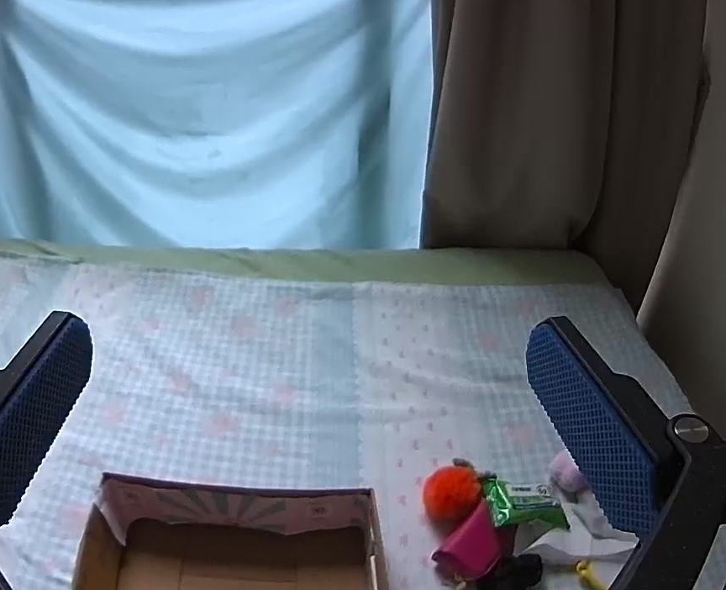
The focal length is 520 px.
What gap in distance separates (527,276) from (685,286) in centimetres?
37.0

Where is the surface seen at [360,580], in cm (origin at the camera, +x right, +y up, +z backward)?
(0.6, -35.2, -56.2)

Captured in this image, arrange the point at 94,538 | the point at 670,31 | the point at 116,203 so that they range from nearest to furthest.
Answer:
1. the point at 94,538
2. the point at 670,31
3. the point at 116,203

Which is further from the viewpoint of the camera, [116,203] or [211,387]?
[116,203]

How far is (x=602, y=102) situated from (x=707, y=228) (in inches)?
13.53

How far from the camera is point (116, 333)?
861 mm

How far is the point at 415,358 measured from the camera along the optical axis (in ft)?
2.81

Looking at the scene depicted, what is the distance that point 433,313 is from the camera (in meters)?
0.94

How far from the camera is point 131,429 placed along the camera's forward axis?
0.71 meters

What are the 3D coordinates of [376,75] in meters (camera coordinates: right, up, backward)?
(0.034, 0.485, -1.078)

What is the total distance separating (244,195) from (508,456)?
0.88 meters

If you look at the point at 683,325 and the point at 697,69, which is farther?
the point at 683,325

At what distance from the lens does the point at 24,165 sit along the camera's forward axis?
116.7 cm

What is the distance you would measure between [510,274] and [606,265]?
27.3 cm

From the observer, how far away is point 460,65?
0.86 m

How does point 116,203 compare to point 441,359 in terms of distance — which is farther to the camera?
point 116,203

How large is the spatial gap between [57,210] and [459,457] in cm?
121.0

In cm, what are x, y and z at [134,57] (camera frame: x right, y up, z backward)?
(-52.7, 52.8, -101.2)

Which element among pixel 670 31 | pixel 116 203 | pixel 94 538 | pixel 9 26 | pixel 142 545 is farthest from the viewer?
pixel 116 203

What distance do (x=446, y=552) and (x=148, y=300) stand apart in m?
0.69

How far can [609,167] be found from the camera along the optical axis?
0.99 metres

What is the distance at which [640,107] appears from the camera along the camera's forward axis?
0.89 meters

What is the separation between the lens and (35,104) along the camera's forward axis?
1.06 meters
